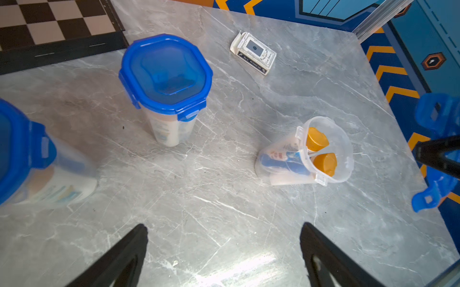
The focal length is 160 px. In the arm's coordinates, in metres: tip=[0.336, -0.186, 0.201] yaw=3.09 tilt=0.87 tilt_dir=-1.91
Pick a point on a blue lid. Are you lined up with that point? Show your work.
Blue lid: pixel (165, 76)
Going straight down, the gripper lands at: (188, 214)
Offset right in the image ≈ -0.049 m
Offset up in the image ≈ 0.126 m
Image right, in the arm's axes = (cos(yaw), sin(yaw)) = (cos(3.09), sin(3.09)) = (-0.999, 0.052)
Image up, in the arm's axes = (-sin(yaw), cos(yaw)) = (-0.052, -0.999)
Move = offset right × image right + offset up × image up = -0.049 × (-0.999, 0.052) + 0.126 × (-0.052, -0.999) = (0.042, -0.128) m
New position = tip + move = (0.336, -0.186) + (0.042, -0.128) = (0.378, -0.314) m
Distance to move = √(0.042² + (-0.128)²) = 0.135 m
Lined up (within 0.02 m)? 0.135 ≥ 0.02, so no
